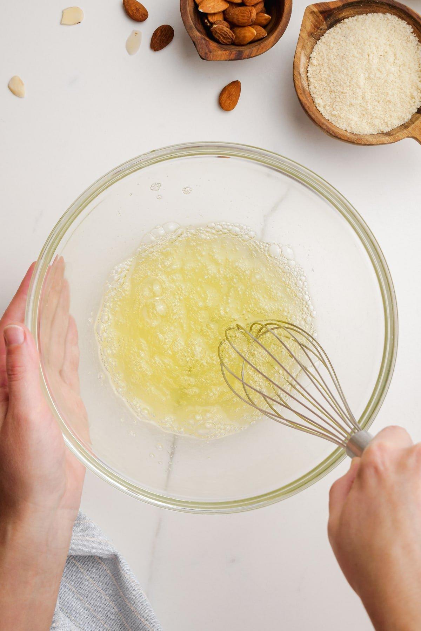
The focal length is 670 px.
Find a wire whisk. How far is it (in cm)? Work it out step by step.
Pixel: (289, 381)
Edges: (226, 328), (367, 445)
Size in the image = √((367 − 226)² + (445 − 328)²) = 183 px
Physical size ≈ 12.4 cm
Distance from the camera = focal length × physical size / size in the image = 670 × 12.4 / 183 = 45.4 cm
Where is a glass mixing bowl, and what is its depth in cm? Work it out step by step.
Pixel: (200, 203)
Edges: (124, 488), (288, 160)
Size in the image = √((288 − 124)² + (488 − 160)²) = 367 px
Physical size ≈ 24.3 cm
Distance from the camera = focal length × physical size / size in the image = 670 × 24.3 / 367 = 44.4 cm
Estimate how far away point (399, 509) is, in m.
0.337
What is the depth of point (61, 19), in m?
0.486
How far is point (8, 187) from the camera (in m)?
0.490
